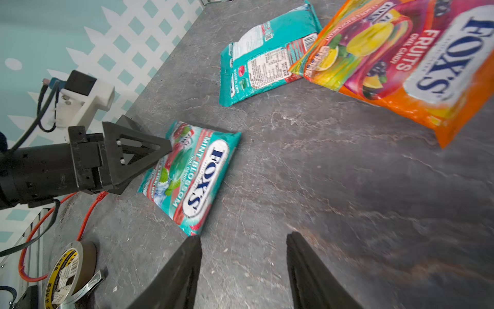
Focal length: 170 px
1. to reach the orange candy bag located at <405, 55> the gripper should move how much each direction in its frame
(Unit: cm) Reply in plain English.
The move that takes the tool tip to the orange candy bag located at <405, 55>, in its own frame, is 15.9 centimeters right, 9.0 centimeters up and 13.0 centimeters forward.
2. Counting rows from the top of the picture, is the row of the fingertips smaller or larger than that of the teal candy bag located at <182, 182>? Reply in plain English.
The row number is larger for the fingertips.
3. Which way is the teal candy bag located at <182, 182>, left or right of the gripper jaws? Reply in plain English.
With respect to the fingers, the teal candy bag located at <182, 182> is located on the left.
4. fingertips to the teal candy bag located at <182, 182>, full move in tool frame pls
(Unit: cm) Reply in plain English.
Measured from the fingertips in the gripper frame, the teal candy bag located at <182, 182> lies 8.6 centimeters left, 5.8 centimeters down and 13.4 centimeters forward.
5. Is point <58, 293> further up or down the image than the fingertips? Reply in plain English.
In the image, point <58, 293> appears further down.
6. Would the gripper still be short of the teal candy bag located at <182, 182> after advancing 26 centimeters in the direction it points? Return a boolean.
false
